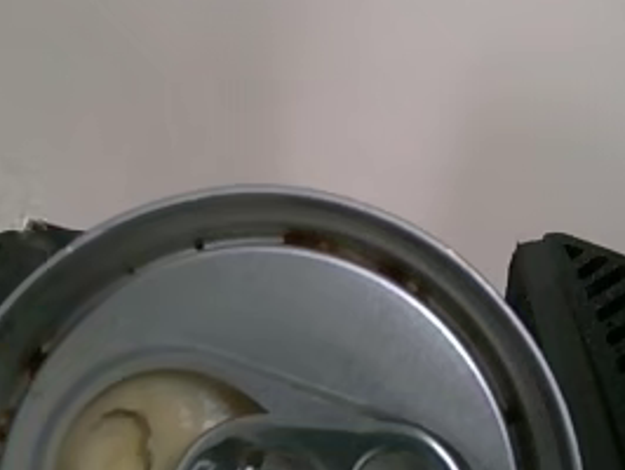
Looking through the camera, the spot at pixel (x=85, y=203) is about 0.31 m away.
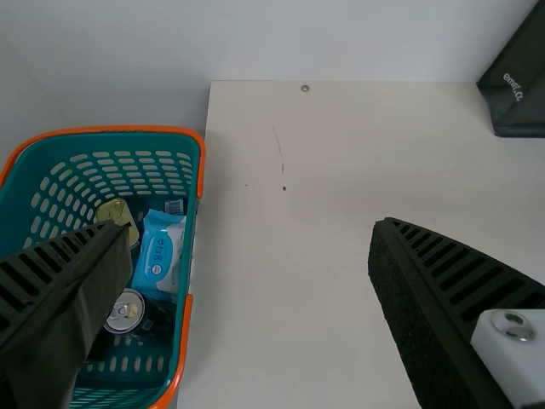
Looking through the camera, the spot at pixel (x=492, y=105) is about 0.55 m away.
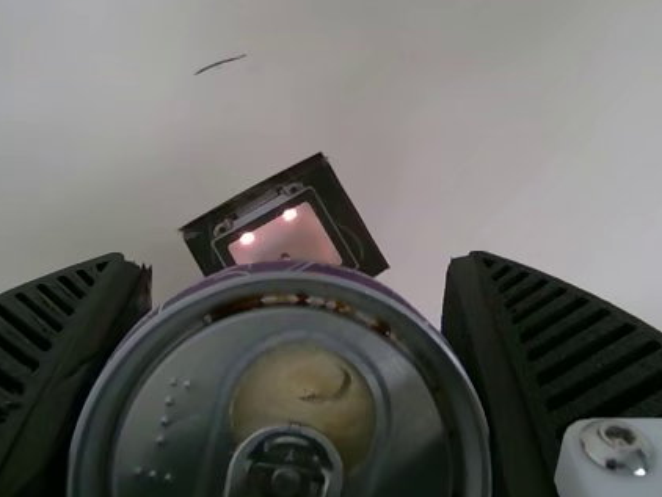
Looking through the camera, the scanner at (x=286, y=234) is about 0.26 m away.
